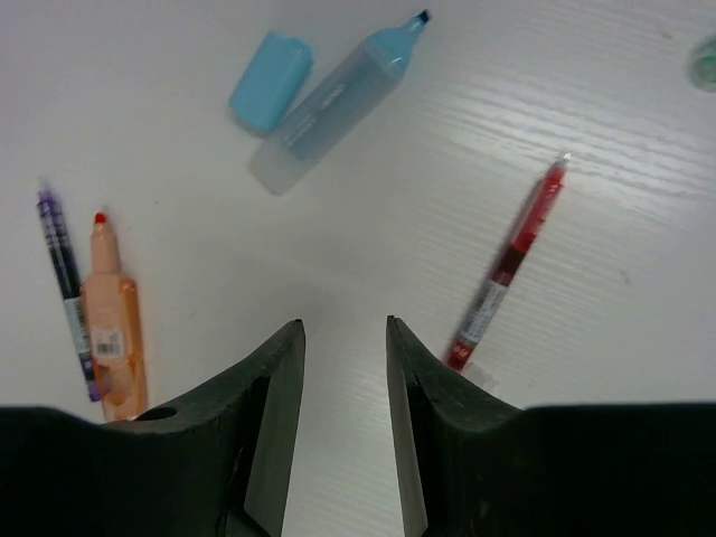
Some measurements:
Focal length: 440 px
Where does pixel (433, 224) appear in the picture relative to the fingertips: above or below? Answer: In the picture, pixel (433, 224) is above the fingertips.
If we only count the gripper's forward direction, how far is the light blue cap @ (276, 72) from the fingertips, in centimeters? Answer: About 11 centimeters, forward only.
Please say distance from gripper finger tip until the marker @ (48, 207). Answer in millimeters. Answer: Approximately 182 millimeters.
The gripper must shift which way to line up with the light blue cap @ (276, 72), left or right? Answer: Left, I think.
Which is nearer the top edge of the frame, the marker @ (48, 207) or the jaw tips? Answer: The marker @ (48, 207) is nearer the top of the frame than the jaw tips.
